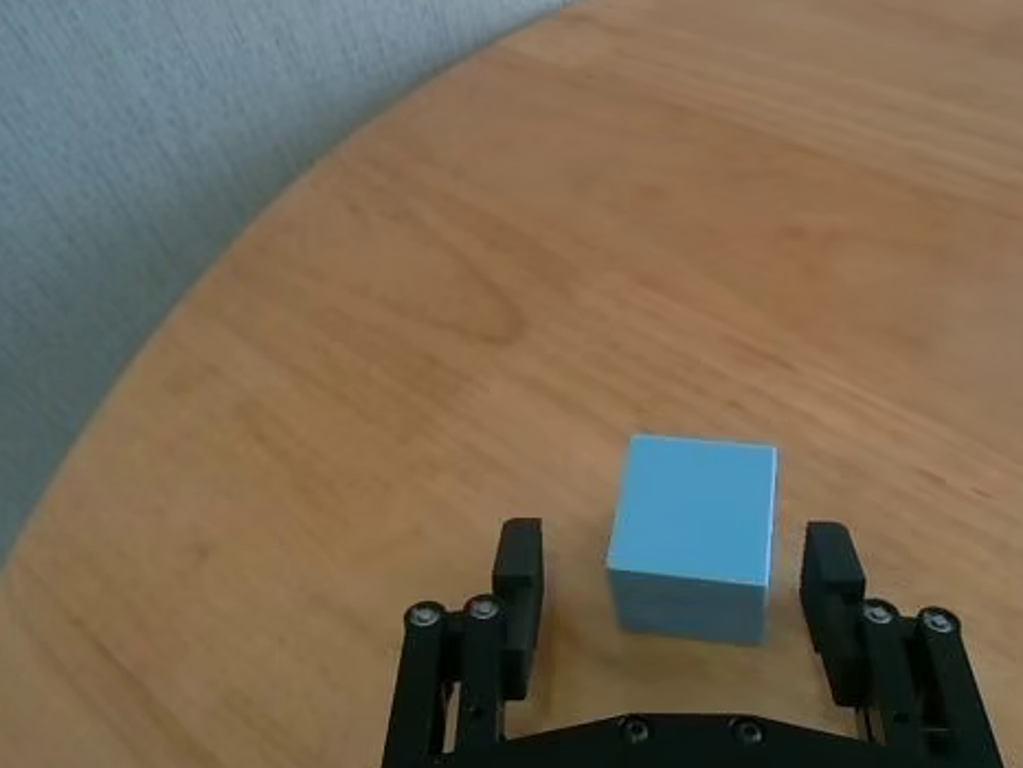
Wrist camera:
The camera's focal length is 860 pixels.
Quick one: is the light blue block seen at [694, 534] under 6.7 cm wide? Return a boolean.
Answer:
True
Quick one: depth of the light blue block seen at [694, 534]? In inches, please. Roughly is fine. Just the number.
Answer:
6
